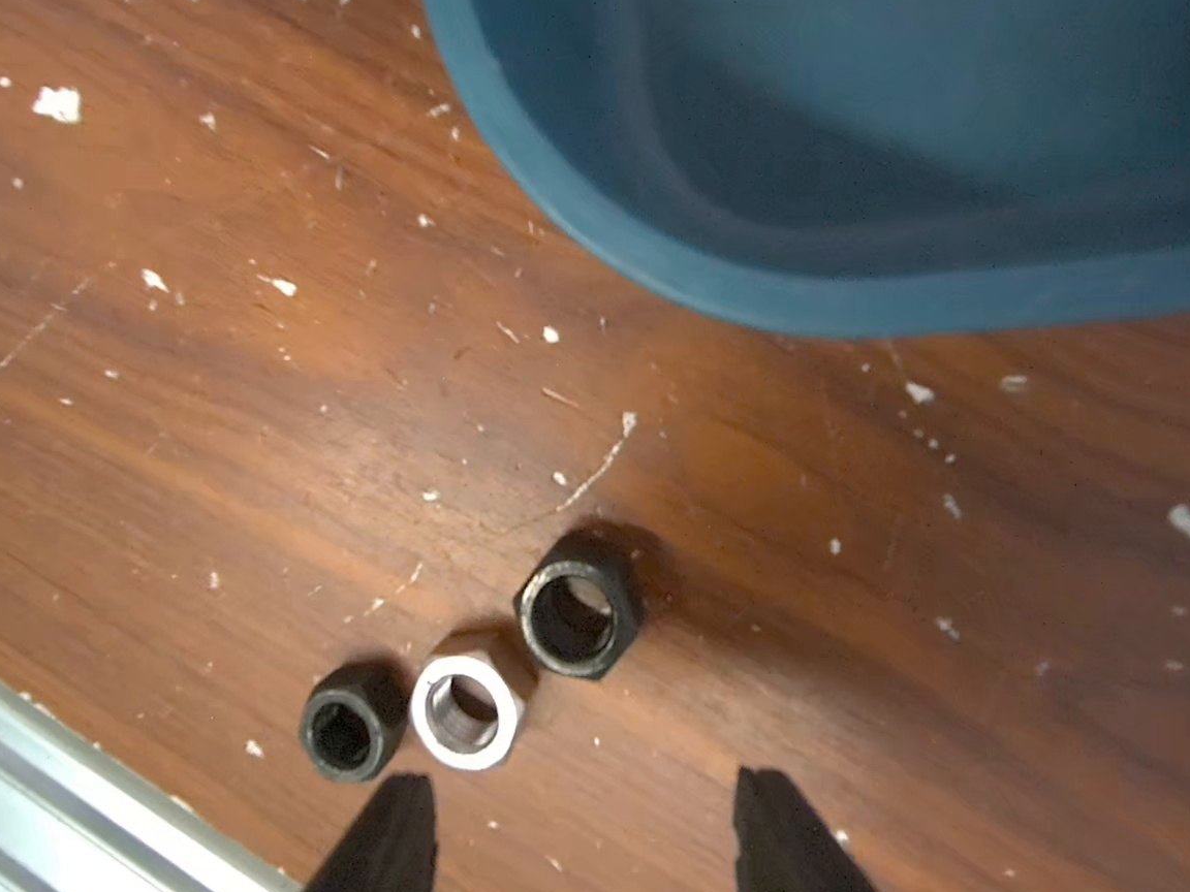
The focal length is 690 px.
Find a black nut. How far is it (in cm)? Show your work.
Location: (353, 711)
Endpoints: (301, 720), (405, 720)
Span in the image = 405 - 301 = 104 px
True span ≈ 2.4 cm
Depth = focal length × true span / span in the image = 690 × 2.4 / 104 = 15.9 cm
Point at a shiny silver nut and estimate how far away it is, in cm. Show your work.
Location: (477, 681)
Endpoints: (417, 677), (524, 716)
Span in the image = √((524 - 417)² + (716 - 677)²) = 114 px
True span ≈ 2.5 cm
Depth = focal length × true span / span in the image = 690 × 2.5 / 114 = 15.1 cm
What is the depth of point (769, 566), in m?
0.142
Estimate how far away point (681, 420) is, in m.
0.144
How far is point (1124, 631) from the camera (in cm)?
12.8
